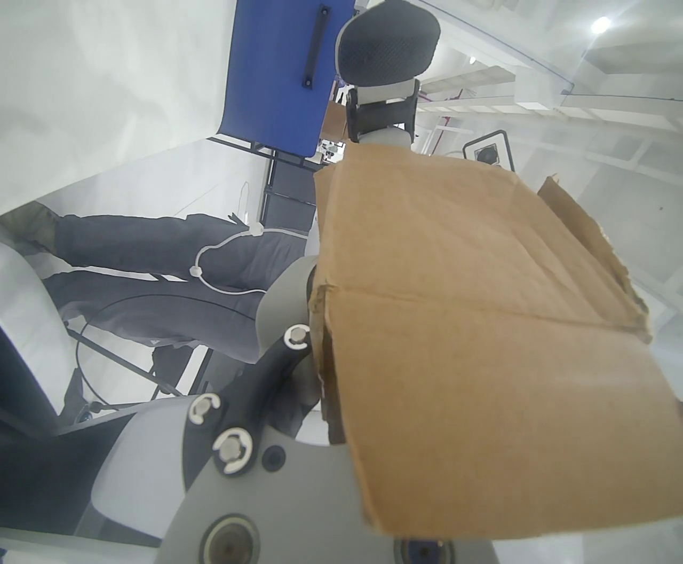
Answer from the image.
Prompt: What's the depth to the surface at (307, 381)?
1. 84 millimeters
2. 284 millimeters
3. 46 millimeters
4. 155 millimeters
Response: 1.

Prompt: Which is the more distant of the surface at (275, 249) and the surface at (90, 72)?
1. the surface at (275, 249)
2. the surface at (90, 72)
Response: 1.

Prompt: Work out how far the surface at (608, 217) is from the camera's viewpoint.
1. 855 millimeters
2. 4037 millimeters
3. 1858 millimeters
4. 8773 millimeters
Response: 2.

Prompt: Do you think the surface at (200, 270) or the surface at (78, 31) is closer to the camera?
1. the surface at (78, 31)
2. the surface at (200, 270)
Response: 1.

